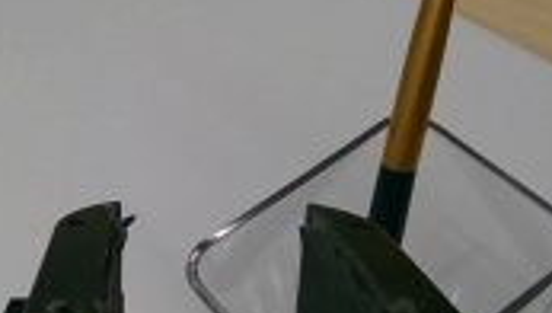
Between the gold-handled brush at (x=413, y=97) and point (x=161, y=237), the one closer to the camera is the gold-handled brush at (x=413, y=97).
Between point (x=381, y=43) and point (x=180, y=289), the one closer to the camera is point (x=180, y=289).
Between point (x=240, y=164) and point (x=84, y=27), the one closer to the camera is point (x=240, y=164).
